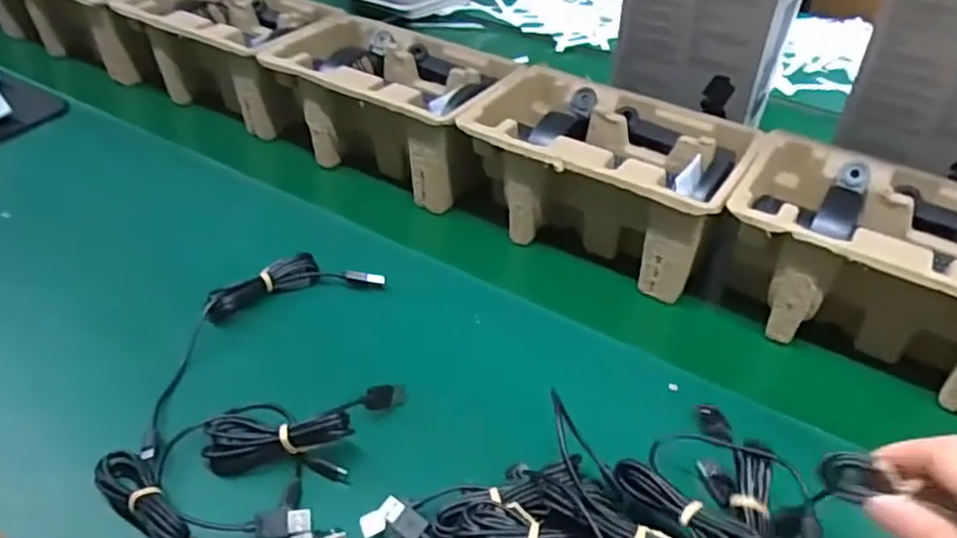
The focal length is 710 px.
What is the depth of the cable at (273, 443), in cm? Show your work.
Endpoints: (204, 432), (402, 400)
Physical size: about 12.6 cm
Size in pixels = sqrt((402 - 204)^2 + (432 - 400)^2) = 201 px
Distance = focal length * physical size / size in pixels = 710 * 12.6 / 201 = 44.5 cm
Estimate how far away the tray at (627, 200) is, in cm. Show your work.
Endpoints: (456, 118), (713, 222)
Physical size: about 24.3 cm
Size in pixels = sqrt((713 - 456)^2 + (222 - 118)^2) = 277 px
Distance = focal length * physical size / size in pixels = 710 * 24.3 / 277 = 62.3 cm
